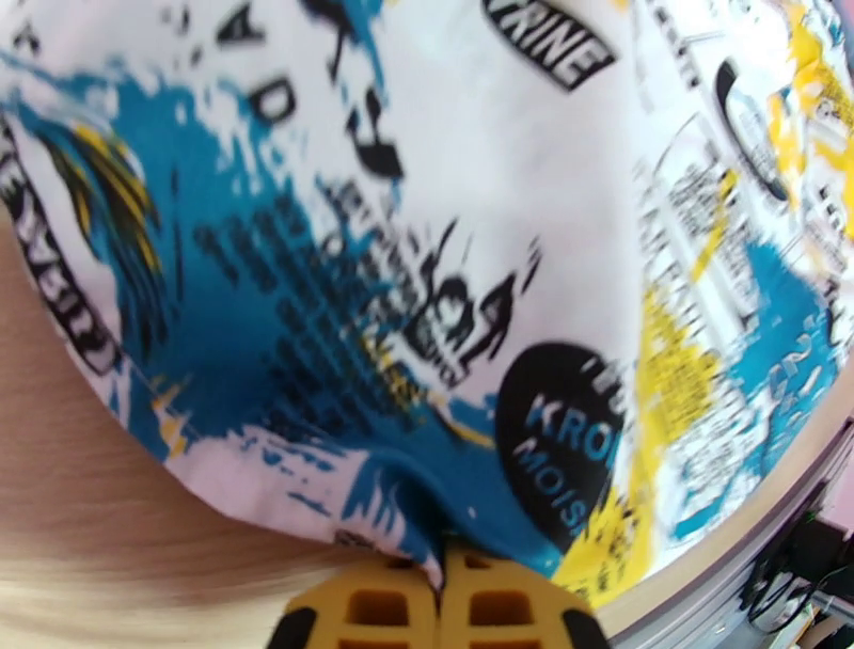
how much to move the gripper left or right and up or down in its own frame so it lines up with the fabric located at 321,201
0.023 m to the left / 0.070 m up

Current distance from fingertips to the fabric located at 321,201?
0.077 m

